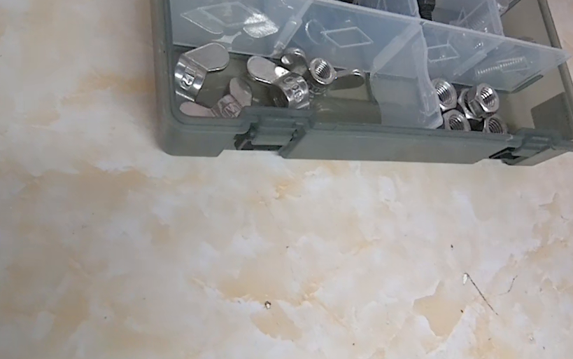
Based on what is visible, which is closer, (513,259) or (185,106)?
(185,106)

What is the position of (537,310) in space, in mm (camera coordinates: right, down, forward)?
(179, 87, 326)

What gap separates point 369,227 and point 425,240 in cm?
4.3

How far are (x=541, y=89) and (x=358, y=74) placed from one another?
0.529 ft

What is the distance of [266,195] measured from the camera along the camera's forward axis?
0.878ft

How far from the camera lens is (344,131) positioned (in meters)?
0.246

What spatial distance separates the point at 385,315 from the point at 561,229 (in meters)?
0.186

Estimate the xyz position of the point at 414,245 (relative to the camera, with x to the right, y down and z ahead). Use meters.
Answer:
(0.083, 0.040, 0.300)

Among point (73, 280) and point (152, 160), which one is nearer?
point (73, 280)

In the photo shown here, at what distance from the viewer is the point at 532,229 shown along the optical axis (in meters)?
0.351

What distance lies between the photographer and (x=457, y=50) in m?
0.313

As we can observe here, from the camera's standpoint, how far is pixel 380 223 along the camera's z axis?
29.5 centimetres

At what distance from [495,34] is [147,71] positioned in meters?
0.219

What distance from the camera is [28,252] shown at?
0.691 ft

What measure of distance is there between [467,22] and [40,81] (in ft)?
0.911

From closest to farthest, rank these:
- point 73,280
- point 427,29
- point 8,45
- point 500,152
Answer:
point 73,280
point 8,45
point 427,29
point 500,152

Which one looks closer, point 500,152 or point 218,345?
point 218,345

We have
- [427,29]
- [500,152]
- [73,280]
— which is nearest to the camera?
[73,280]

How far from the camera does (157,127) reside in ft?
0.830

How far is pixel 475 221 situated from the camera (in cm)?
32.9

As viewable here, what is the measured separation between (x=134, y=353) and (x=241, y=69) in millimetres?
155

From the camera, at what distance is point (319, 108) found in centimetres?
30.0

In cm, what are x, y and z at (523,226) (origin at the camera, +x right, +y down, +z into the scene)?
(17.9, 3.3, 34.8)
